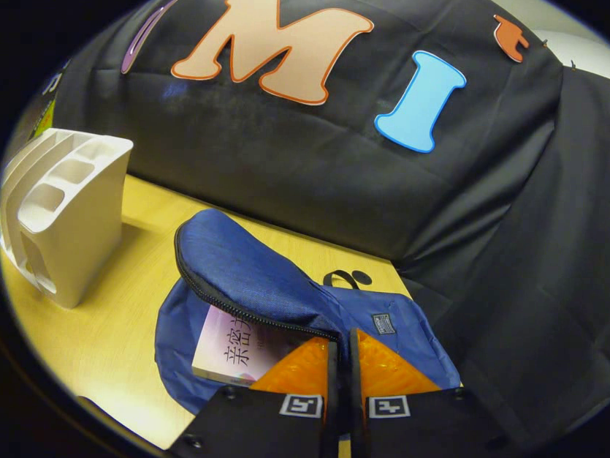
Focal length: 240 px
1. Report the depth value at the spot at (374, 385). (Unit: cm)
7.4
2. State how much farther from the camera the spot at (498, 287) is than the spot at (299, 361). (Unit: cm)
46.3
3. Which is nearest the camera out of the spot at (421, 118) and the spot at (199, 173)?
spot at (421, 118)
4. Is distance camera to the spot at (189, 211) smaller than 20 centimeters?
nope
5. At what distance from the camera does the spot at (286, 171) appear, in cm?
51.5
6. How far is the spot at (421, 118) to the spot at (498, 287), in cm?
65.7
